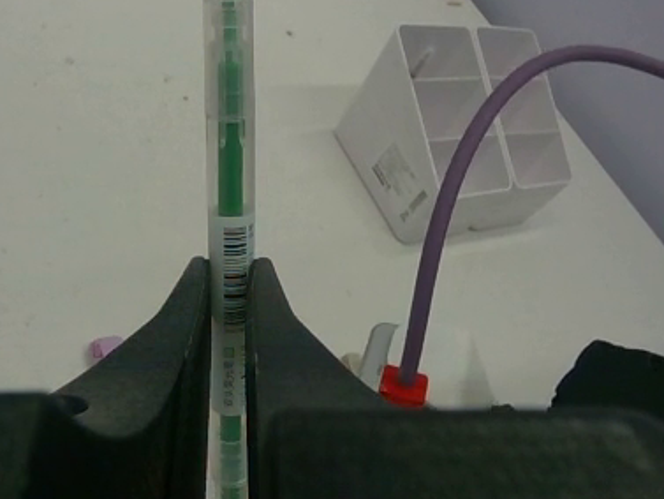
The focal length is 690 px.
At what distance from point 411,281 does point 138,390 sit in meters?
0.542

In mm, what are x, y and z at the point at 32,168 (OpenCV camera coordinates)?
(-227, -61, 498)

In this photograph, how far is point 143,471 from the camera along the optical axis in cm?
6.5

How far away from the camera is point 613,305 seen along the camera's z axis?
0.729 metres

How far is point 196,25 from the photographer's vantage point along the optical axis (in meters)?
0.685

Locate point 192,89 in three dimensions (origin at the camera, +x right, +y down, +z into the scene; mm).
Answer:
(-131, -151, 630)

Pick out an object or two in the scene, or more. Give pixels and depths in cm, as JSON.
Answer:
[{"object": "green core", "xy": [229, 127], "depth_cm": 13.1}]

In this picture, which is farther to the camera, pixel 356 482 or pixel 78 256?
pixel 78 256

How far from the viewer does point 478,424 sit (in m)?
0.037

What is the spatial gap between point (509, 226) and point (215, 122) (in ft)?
2.072

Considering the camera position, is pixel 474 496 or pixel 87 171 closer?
pixel 474 496

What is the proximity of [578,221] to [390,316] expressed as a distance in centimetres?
31.9

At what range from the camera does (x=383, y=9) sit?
0.876 metres

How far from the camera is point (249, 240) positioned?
0.139 metres

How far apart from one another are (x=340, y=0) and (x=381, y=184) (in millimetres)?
321

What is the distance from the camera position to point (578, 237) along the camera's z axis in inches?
30.47

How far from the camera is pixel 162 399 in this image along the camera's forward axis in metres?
0.081

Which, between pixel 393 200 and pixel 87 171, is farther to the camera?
pixel 393 200
